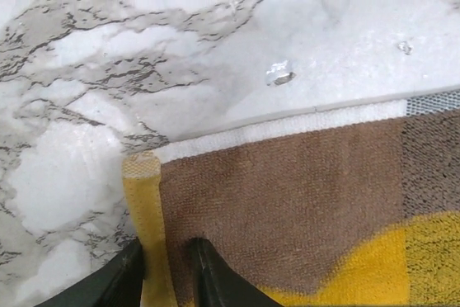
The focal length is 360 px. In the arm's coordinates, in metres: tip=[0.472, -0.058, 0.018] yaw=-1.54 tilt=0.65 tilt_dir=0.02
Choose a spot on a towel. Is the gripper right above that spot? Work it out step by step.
Towel: pixel (358, 204)
Where the gripper would land: (167, 247)
Gap right in the picture ≈ 0.079 m
Gap up in the picture ≈ 0.018 m
Picture right, in the arm's axes = (cos(yaw), sin(yaw)) = (cos(-1.54), sin(-1.54)) = (0.031, -1.000)
Picture up, in the arm's axes = (-sin(yaw), cos(yaw)) = (1.000, 0.031)
Move = gap right * picture right + gap up * picture up = 0.079 * (0.031, -1.000) + 0.018 * (1.000, 0.031) = (0.020, -0.078) m
Goal = tip + move = (0.472, -0.058) + (0.020, -0.078) = (0.492, -0.136) m
Distance to move = sqrt(0.020^2 + (-0.078)^2) = 0.081 m
Lined up (within 0.02 m)? 0.081 >= 0.02, so no
